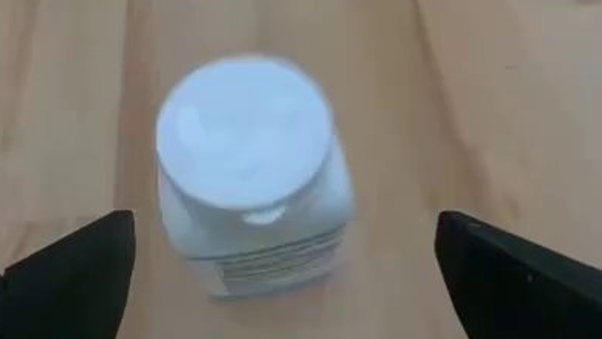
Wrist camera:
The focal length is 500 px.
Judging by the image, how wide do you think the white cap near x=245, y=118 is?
A gripper closing on the white cap near x=245, y=118 needs an opening of about 4 cm.

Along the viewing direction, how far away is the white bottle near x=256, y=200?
Along the camera's viewing axis, the white bottle near x=256, y=200 is 10 cm out.

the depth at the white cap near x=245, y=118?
The white cap near x=245, y=118 lies at roughly 11 cm from the camera.

